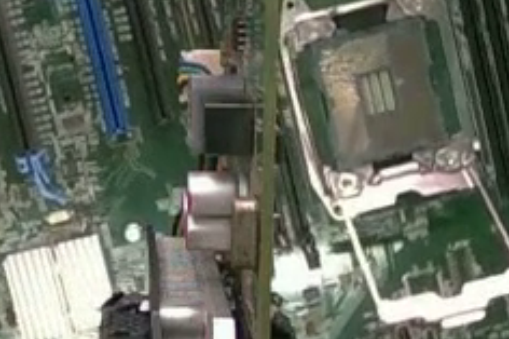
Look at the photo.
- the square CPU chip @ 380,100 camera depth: 0.376 m
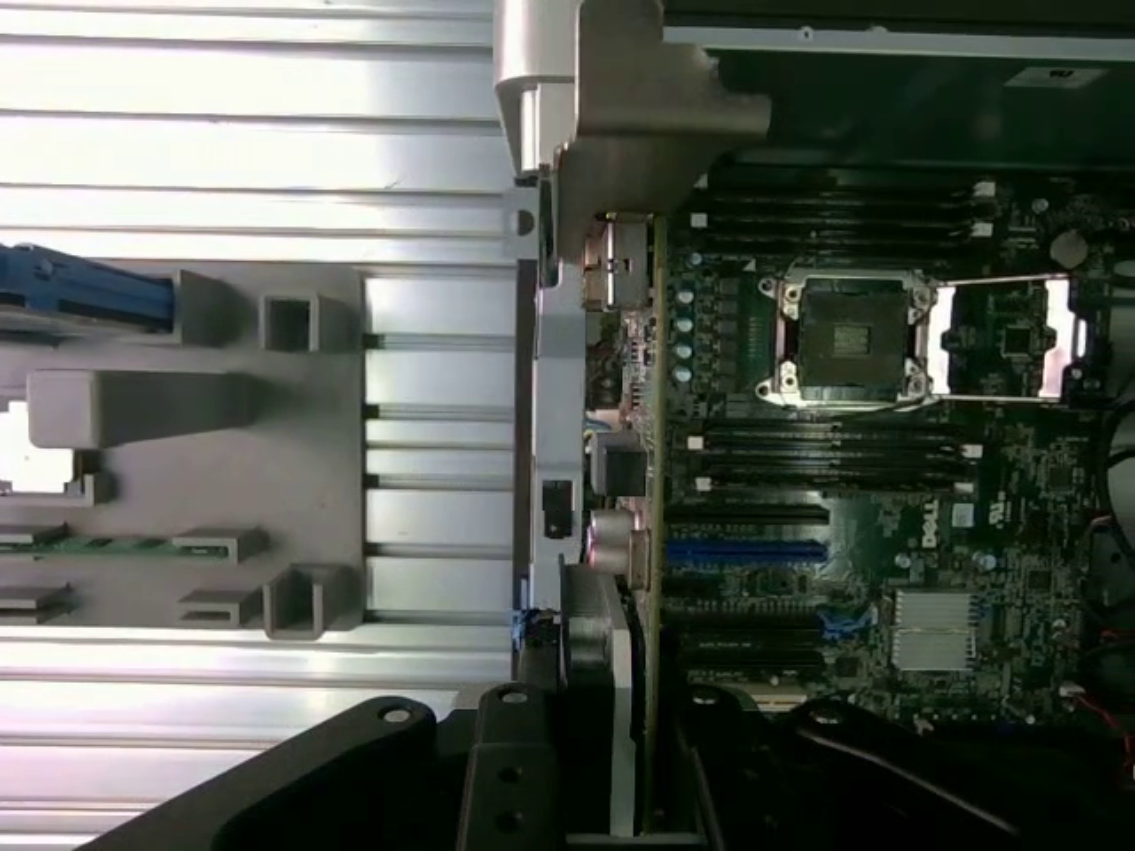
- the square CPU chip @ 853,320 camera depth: 0.371 m
